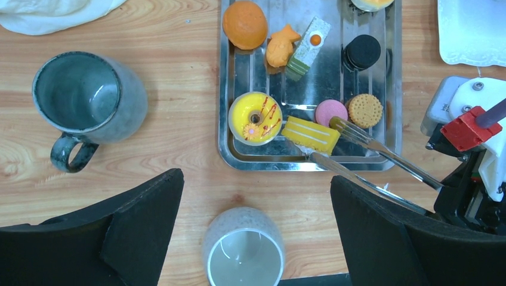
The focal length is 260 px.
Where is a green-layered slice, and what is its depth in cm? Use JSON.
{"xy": [307, 40], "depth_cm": 32.1}
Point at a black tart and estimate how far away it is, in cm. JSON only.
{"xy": [362, 52], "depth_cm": 35.8}
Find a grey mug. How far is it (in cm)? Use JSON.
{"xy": [90, 98], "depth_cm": 31.9}
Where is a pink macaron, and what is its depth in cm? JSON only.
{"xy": [329, 109], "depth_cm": 35.5}
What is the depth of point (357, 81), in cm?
37.1
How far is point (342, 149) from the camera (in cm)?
36.6
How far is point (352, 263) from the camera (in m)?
0.114
